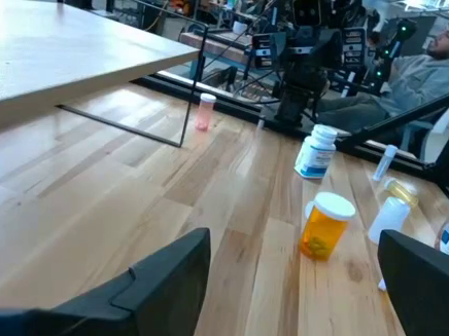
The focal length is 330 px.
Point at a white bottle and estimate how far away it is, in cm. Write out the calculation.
Position in the image: (317, 148)
Opposite edges: (306, 178), (327, 127)
Size in the image = sqrt((327 - 306)**2 + (178 - 127)**2) = 55 px
True size ~ 9.2 cm
Depth = focal length * true size / size in the image = 330 * 9.2 / 55 = 55.2 cm
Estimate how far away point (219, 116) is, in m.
0.701
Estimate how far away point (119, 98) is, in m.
0.620
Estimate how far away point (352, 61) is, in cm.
55.0
